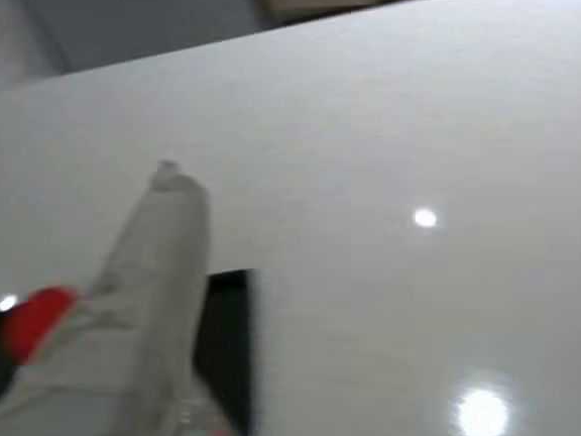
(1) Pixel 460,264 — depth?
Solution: around 485 mm
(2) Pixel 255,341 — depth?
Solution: around 480 mm
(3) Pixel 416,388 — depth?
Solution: around 431 mm
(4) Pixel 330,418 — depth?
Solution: around 433 mm
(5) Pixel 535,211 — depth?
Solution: around 501 mm
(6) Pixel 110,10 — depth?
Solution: around 1939 mm
